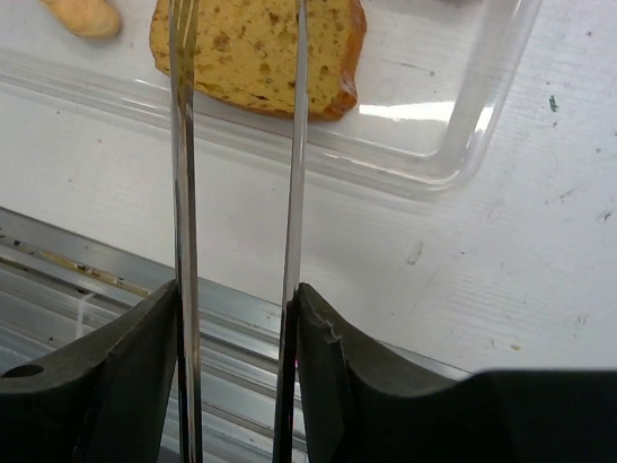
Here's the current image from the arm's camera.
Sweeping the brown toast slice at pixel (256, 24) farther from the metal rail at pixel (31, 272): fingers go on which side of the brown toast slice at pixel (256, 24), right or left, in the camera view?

Left.

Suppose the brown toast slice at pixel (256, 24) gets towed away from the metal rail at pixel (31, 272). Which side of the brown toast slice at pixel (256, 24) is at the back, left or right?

Left.

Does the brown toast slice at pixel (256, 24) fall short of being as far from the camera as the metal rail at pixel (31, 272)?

Yes.

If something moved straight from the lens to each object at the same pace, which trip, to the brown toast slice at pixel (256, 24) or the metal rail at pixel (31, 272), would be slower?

The metal rail.

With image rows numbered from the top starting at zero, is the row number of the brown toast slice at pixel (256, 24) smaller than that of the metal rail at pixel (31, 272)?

Yes.

